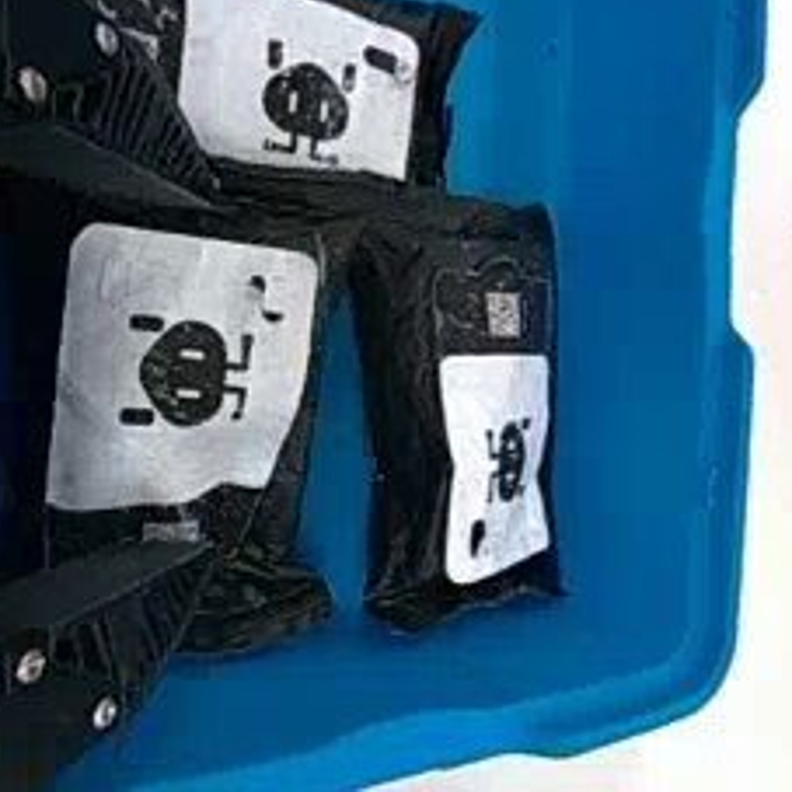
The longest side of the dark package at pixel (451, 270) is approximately 4.9 in.
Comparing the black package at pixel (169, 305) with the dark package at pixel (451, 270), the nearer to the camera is the black package.
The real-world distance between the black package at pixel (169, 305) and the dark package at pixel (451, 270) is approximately 3.4 in.
